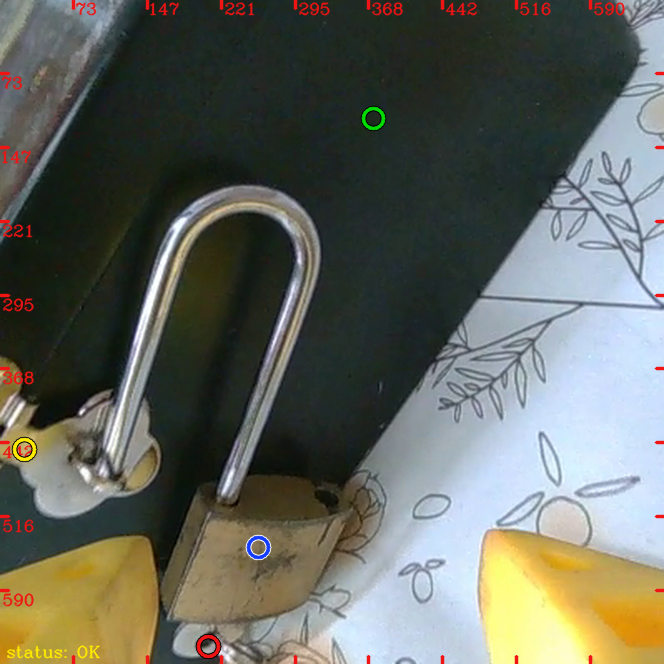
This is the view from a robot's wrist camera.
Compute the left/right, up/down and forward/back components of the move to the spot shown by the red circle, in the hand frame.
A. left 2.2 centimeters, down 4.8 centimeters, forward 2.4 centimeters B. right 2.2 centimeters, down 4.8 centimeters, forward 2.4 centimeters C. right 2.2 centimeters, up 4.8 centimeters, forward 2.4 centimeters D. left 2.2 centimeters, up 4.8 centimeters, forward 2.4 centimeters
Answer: A
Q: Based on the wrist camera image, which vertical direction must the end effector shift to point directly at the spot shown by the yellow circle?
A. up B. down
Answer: A
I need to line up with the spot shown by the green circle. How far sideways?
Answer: Right 0.9 centimeters
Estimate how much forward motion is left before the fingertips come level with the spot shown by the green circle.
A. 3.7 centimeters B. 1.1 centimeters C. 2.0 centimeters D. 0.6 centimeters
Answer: A
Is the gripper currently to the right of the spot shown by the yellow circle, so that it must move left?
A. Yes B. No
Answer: A
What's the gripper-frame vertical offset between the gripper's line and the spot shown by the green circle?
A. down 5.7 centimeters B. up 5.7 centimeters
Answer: B
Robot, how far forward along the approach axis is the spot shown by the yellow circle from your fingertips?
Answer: 0.8 centimeters
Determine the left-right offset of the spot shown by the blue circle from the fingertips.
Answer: Left 1.0 centimeters
